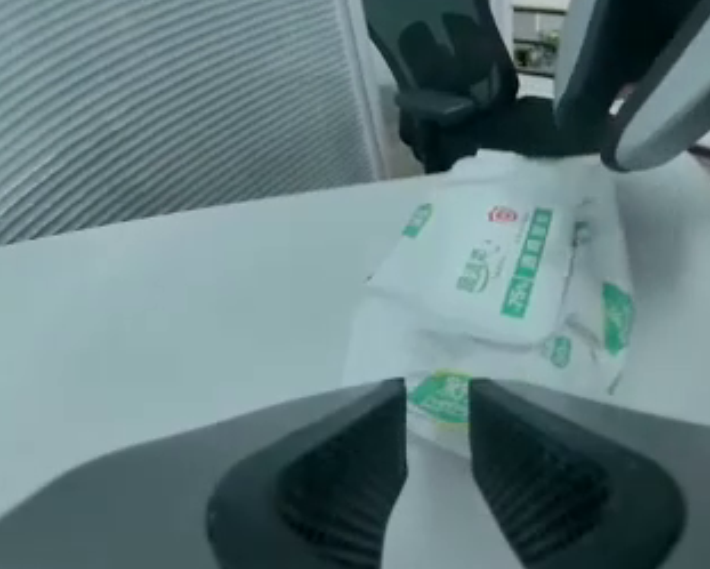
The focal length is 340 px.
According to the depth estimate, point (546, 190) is 7.3 inches from the camera.
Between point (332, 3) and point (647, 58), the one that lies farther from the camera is point (332, 3).
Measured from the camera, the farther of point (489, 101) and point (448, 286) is point (489, 101).
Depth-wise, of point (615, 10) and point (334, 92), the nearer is point (615, 10).
